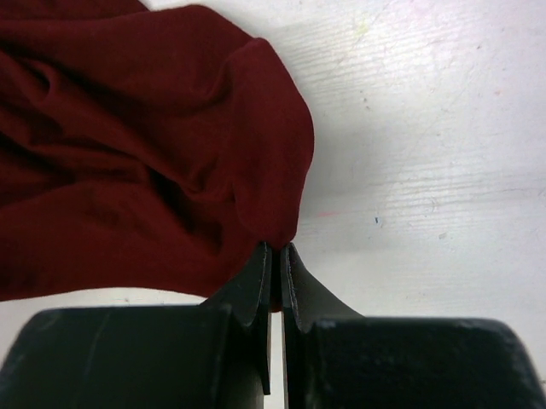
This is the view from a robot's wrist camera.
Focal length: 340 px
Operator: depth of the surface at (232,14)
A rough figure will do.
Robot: About 8 inches.
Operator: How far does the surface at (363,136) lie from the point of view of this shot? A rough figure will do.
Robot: It's 8 inches away.
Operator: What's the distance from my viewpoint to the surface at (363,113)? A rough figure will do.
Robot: 8 inches, roughly.
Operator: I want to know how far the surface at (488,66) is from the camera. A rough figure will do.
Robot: Roughly 7 inches from the viewpoint.
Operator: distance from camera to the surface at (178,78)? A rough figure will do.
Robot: Its depth is about 8 inches.
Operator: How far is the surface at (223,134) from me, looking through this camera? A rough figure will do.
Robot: About 8 inches.
